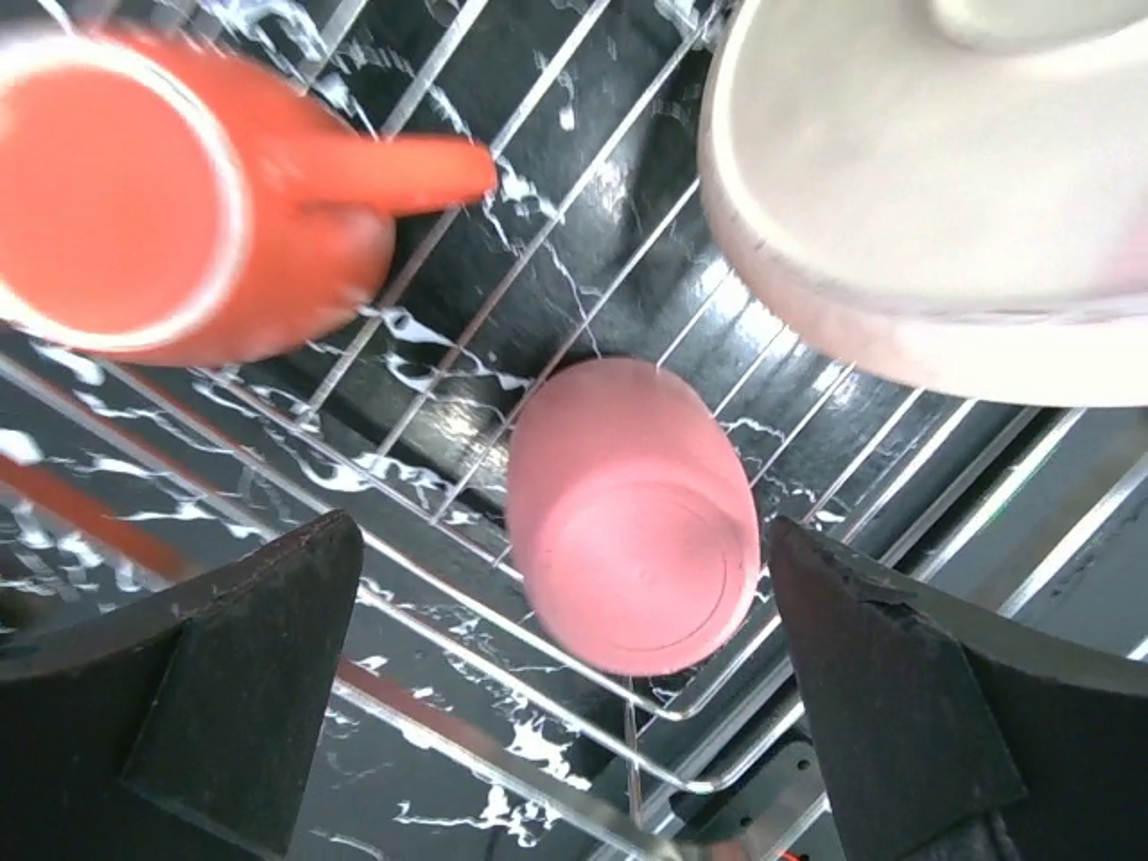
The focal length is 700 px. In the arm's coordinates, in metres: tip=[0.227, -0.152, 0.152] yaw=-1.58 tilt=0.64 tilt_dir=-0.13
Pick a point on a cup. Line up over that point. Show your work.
Cup: at (632, 519)
Going straight down, the gripper lands at: (563, 508)
Gap right in the picture ≈ 0.015 m
Gap up in the picture ≈ -0.002 m
Picture right, in the arm's axes = (cos(yaw), sin(yaw)) = (cos(-1.58), sin(-1.58)) = (-0.009, -1.000)
Picture up, in the arm's axes = (-sin(yaw), cos(yaw)) = (1.000, -0.009)
Move = gap right × picture right + gap up × picture up = 0.015 × (-0.009, -1.000) + (-0.002) × (1.000, -0.009) = (-0.002, -0.015) m
New position = tip + move = (0.227, -0.152) + (-0.002, -0.015) = (0.225, -0.167) m
Distance to move = √((-0.002)² + (-0.015)²) = 0.015 m
Lined up already (within 0.02 m)? 0.015 < 0.02, so yes
